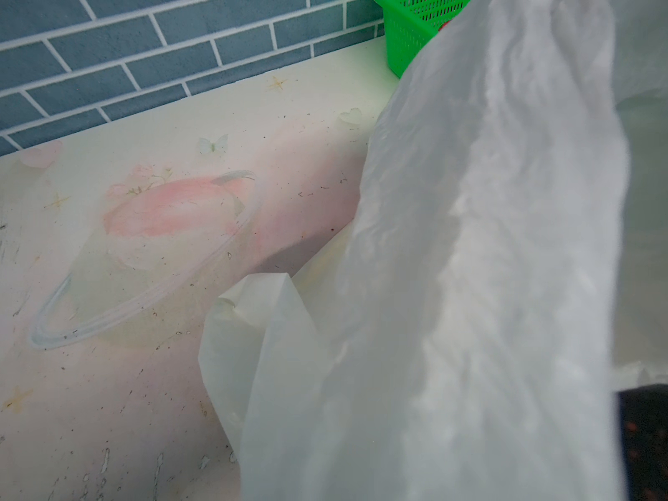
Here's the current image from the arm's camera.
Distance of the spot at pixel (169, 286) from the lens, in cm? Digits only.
30.0
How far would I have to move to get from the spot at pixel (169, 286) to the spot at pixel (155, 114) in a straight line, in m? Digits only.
0.269
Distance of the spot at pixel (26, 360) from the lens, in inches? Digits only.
10.6
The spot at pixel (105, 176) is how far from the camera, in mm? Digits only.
379
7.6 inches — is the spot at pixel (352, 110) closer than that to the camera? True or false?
False
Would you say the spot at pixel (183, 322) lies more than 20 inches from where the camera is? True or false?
False
